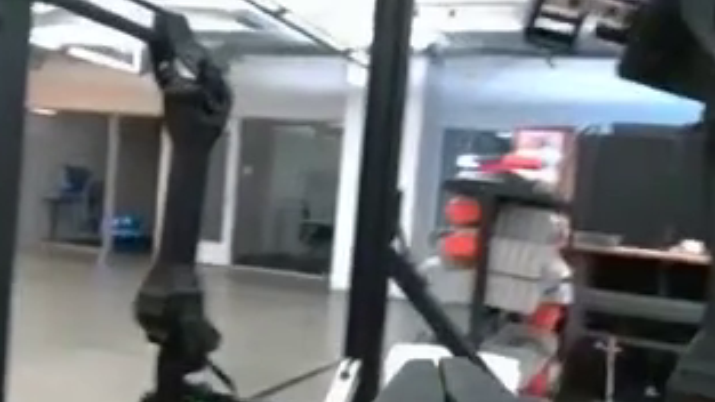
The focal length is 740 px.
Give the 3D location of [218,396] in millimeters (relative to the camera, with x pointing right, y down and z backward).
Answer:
(-169, 238, -883)

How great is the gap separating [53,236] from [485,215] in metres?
3.869

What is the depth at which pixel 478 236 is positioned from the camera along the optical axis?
109.40 inches

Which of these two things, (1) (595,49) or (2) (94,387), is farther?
(2) (94,387)

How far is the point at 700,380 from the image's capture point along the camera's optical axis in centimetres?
65.6

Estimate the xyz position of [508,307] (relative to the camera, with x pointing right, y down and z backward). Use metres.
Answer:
(0.571, 0.404, -2.768)

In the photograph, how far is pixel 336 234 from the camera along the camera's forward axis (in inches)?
228.51

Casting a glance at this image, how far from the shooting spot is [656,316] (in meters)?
3.912

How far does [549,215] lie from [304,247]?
125.05 inches

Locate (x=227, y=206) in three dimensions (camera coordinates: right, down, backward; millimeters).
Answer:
(-1026, 53, -5855)

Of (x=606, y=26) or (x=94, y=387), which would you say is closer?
(x=606, y=26)

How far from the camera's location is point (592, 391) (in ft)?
12.142

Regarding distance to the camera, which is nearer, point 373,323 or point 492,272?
point 373,323

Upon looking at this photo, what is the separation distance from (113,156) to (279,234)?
4.545ft

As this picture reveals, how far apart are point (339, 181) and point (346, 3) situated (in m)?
1.341

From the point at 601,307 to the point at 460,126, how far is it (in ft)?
6.848

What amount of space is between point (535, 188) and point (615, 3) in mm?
2486

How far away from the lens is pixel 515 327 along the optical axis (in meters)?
3.077

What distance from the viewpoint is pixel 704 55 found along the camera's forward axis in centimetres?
36.4

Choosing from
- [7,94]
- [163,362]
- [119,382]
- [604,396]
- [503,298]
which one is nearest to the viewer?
[163,362]

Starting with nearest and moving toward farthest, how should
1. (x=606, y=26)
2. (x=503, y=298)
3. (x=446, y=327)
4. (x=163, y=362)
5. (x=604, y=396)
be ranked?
(x=606, y=26) → (x=446, y=327) → (x=163, y=362) → (x=503, y=298) → (x=604, y=396)

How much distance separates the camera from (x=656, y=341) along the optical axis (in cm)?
380.9

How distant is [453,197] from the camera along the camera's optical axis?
287.6 centimetres
